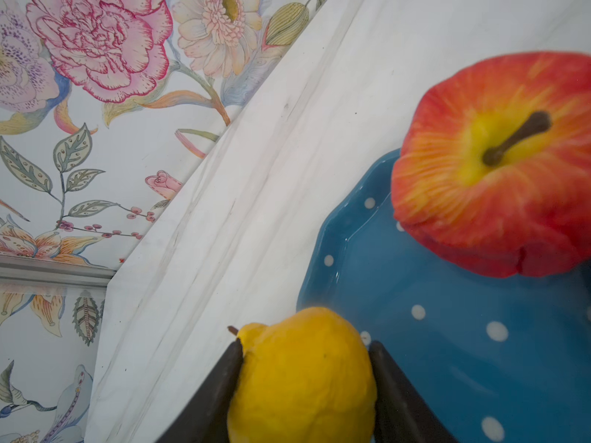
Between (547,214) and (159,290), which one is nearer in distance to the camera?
(547,214)

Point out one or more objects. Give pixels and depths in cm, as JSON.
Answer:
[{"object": "small fruit", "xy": [301, 379], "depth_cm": 6.9}]

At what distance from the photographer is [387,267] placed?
142mm

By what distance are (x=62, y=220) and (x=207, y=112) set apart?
1.033 ft

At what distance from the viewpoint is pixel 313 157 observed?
22.3 centimetres

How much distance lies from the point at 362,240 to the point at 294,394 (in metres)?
0.103

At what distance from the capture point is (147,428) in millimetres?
281

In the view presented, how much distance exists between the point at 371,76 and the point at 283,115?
10.6 cm

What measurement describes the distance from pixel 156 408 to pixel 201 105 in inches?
14.18

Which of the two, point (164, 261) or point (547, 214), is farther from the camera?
point (164, 261)

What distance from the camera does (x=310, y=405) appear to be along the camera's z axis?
0.066 meters

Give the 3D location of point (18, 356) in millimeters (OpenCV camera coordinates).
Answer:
(-449, 206, 430)

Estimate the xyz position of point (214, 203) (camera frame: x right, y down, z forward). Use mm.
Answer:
(-103, -23, 325)

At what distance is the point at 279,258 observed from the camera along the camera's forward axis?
21.6cm

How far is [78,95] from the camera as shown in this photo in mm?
320

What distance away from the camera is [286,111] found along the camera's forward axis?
0.273m

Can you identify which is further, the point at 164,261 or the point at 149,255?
the point at 149,255

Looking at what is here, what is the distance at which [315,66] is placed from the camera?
25.9cm
